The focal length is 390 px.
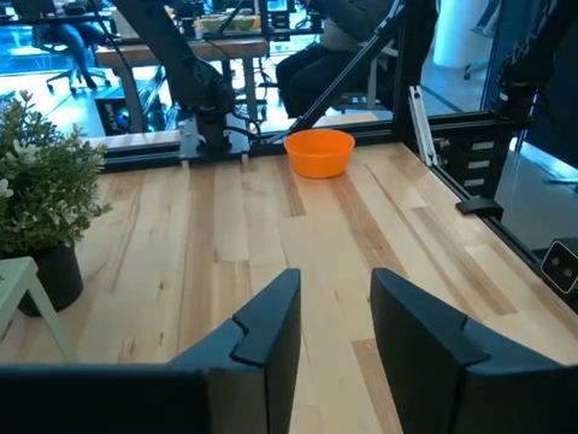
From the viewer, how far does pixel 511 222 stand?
1981 millimetres

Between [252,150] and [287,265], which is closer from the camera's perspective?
[287,265]

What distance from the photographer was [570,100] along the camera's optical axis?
2.252 m

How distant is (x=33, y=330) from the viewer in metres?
0.403

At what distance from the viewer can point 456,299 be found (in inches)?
15.95

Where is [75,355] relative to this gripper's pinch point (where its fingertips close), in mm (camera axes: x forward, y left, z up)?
(233, 200, -100)

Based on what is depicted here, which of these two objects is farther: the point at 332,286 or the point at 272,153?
the point at 272,153

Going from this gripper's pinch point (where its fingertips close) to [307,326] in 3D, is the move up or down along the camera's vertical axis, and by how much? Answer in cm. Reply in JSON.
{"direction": "down", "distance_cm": 8.9}

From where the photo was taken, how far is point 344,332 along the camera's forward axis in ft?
1.244

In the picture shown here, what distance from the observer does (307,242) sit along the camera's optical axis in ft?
1.657

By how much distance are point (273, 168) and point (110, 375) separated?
0.666 metres

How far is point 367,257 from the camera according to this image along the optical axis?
47.2cm

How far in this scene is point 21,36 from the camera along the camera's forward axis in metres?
3.662

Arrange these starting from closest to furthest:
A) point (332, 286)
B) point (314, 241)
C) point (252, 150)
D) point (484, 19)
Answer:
point (332, 286), point (314, 241), point (252, 150), point (484, 19)

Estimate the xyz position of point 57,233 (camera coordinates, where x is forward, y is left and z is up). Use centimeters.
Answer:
(34.6, 20.3, -1.4)

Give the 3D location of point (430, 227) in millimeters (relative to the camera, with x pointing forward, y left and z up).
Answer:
(518, -191, -14)

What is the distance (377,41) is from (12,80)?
4303 millimetres

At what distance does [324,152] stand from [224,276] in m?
0.348

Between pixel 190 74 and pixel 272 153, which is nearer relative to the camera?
pixel 190 74

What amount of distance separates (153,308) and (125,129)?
235.5 cm

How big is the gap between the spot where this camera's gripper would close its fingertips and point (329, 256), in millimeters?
372

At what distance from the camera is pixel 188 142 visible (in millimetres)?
738

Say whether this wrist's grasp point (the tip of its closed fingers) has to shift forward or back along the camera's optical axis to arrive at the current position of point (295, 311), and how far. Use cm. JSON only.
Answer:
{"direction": "back", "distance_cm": 2.3}

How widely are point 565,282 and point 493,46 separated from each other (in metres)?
3.021

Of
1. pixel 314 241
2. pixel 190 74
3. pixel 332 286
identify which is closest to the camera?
pixel 332 286

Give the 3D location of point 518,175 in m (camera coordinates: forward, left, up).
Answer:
(2.412, -1.455, 0.264)

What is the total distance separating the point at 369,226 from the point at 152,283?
0.285m
